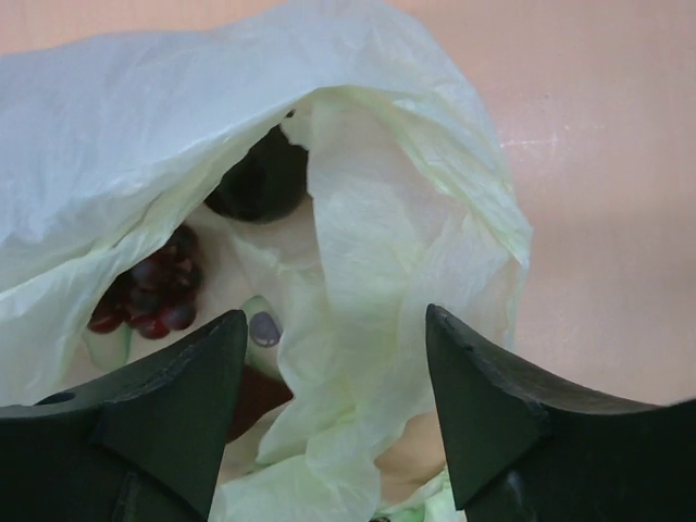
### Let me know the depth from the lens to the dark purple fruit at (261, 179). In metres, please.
~0.224 m

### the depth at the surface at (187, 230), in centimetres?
~25.9 cm

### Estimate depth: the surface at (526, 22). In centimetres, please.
~22.2 cm

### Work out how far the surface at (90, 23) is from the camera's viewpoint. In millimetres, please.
~267 mm

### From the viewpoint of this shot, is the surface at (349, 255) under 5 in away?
No

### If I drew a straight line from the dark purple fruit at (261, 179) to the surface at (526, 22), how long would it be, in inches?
~6.3 in

